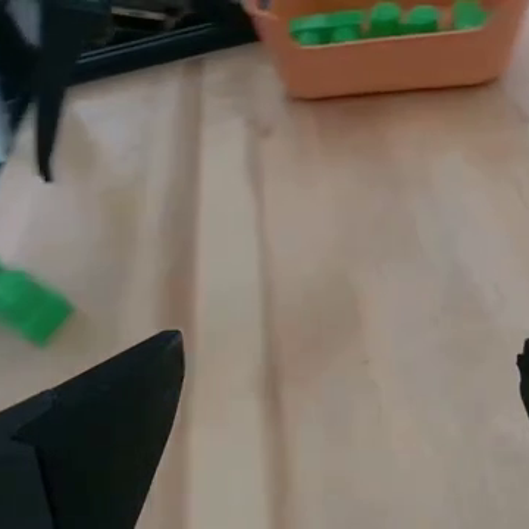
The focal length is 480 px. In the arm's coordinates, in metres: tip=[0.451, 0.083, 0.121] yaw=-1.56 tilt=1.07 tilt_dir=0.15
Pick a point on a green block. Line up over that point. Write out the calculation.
Green block: at (388, 24)
Spot straight below the gripper: (394, 493)
Gap right in the picture ≈ 0.038 m
Gap up in the picture ≈ 0.337 m
Picture right, in the arm's axes = (cos(yaw), sin(yaw)) = (cos(-1.56), sin(-1.56)) = (0.011, -1.000)
Picture up, in the arm's axes = (-sin(yaw), cos(yaw)) = (1.000, 0.011)
Move = gap right * picture right + gap up * picture up = 0.038 * (0.011, -1.000) + 0.337 * (1.000, 0.011) = (0.337, -0.034) m
Goal = tip + move = (0.451, 0.083) + (0.337, -0.034) = (0.788, 0.049) m
Length of the move = sqrt(0.337^2 + (-0.034)^2) = 0.339 m
Lined up before moving (within 0.02 m)? 0.339 >= 0.02, so no
